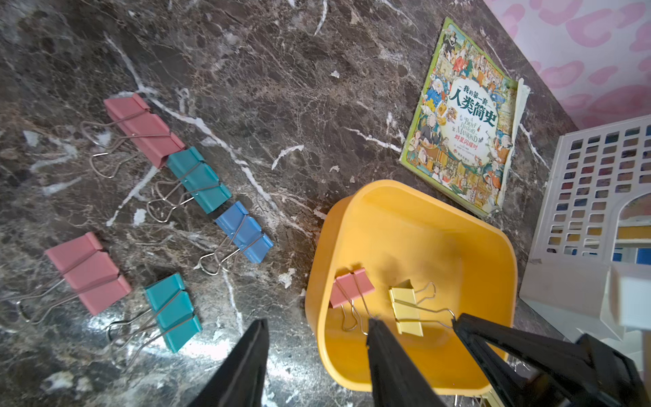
If the arm was aimed at the picture book at x=457, y=150 but stopped at the pink clip at x=347, y=282, on which side of its target did it miss, right or left? -> left
Along the camera's left-right direction, which way would the pink clip at x=347, y=282 have to move to get closer to the picture book at x=457, y=150: right or left? -> right
